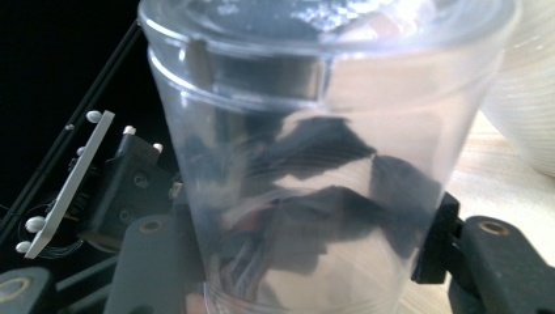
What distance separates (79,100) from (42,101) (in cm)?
10.3

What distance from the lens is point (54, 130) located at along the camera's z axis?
99.0 cm

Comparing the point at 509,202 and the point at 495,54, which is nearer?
the point at 495,54

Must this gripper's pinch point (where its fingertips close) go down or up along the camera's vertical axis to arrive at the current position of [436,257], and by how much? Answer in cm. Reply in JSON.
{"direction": "down", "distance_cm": 2.1}

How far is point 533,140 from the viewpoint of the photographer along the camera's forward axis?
0.492ft

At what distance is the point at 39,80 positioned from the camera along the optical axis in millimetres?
939

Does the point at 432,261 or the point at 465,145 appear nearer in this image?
the point at 432,261

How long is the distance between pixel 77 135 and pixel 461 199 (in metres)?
1.18

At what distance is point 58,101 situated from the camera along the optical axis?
3.225 feet

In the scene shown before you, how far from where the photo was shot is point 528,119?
0.452ft

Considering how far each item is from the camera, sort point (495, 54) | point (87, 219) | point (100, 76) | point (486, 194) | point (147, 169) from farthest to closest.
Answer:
point (100, 76) → point (486, 194) → point (147, 169) → point (87, 219) → point (495, 54)

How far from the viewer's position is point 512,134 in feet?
0.52

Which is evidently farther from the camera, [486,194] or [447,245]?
[486,194]

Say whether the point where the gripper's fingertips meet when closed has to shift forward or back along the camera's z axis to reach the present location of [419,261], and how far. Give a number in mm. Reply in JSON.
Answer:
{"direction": "back", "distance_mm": 34}

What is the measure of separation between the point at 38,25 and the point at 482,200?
1.24m

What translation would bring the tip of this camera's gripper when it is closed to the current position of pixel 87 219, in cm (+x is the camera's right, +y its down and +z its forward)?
(-10.2, 2.4, 2.6)

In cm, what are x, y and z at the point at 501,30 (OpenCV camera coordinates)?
(7.1, -4.0, 8.9)

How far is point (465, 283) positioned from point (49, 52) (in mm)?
1243

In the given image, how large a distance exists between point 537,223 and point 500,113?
7.3cm

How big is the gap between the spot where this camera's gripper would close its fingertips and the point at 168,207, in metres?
0.09

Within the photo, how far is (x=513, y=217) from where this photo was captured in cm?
17.5

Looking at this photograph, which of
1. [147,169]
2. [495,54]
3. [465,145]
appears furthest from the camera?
[465,145]

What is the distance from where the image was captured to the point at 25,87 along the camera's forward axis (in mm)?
917

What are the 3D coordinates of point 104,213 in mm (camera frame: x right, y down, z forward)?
(-85, 28, 139)

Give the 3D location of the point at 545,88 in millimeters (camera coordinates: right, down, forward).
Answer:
(114, -29, 121)

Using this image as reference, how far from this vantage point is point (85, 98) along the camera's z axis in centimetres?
101.5

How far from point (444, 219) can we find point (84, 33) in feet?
4.06
